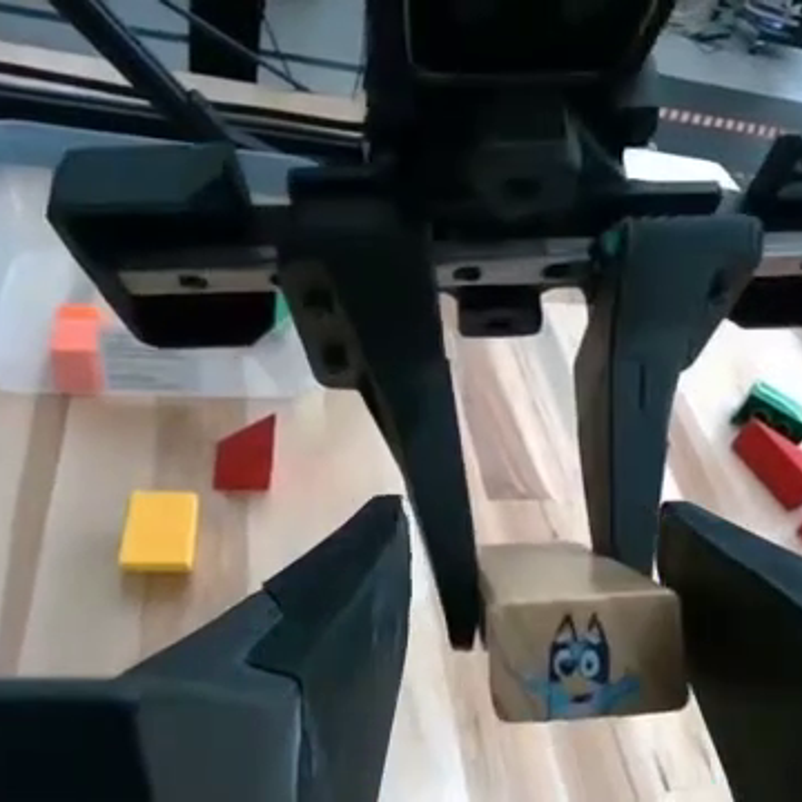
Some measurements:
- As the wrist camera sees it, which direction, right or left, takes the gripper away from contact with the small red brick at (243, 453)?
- right
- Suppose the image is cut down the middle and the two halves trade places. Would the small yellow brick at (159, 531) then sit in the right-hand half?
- yes
